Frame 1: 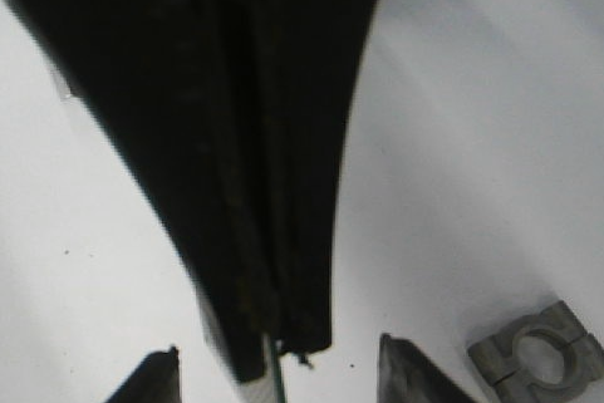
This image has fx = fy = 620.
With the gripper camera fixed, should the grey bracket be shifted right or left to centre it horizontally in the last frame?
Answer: left
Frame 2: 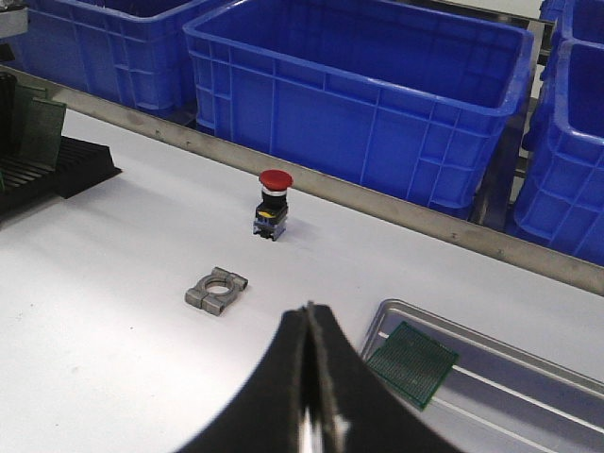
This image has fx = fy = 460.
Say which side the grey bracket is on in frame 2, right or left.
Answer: left
